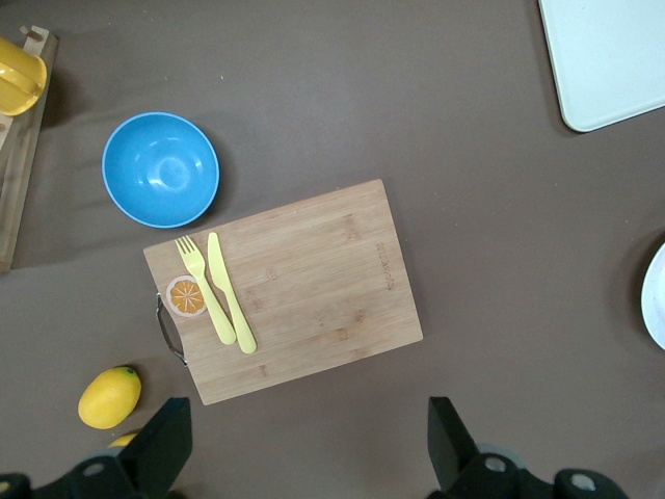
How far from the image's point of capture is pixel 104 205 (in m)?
0.524

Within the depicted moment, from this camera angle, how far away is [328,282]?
21.73 inches

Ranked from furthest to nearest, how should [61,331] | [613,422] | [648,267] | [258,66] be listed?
[613,422], [648,267], [61,331], [258,66]

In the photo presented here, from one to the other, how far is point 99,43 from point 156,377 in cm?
44.4

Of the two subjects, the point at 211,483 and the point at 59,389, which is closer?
the point at 59,389

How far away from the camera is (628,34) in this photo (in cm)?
53.8

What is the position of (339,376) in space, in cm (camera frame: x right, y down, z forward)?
(0.5, 18.0, 59.0)

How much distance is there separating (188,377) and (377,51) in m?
0.515

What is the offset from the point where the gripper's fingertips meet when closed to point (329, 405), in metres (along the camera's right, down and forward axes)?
(0.002, 0.164, 0.433)

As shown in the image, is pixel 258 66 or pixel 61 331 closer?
pixel 258 66

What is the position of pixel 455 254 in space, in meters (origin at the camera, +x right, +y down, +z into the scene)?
(0.170, 0.000, 0.573)

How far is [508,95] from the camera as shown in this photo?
54.1cm

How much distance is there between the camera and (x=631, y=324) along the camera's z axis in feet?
2.014

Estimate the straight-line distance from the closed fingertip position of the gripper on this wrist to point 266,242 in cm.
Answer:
38.8

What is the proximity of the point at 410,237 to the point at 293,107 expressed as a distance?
23.5 cm

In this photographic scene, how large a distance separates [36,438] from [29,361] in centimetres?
11.6

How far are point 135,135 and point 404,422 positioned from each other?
0.543 m

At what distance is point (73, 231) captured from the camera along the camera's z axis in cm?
52.6

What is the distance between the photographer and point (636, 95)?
55.3 centimetres

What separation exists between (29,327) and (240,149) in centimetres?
37.7

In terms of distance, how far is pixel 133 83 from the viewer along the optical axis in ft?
1.645

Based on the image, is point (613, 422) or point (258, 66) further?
point (613, 422)

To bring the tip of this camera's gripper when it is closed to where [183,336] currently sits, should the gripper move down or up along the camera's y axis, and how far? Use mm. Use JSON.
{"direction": "down", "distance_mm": 50}

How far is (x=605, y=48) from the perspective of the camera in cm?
53.8

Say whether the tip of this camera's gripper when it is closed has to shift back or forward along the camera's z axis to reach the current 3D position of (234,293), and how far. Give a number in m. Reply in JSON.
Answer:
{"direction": "forward", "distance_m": 0.378}

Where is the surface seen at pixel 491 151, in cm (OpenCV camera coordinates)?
(21.5, -14.1, 55.2)

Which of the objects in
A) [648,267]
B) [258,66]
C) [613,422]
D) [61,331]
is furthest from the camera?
[613,422]
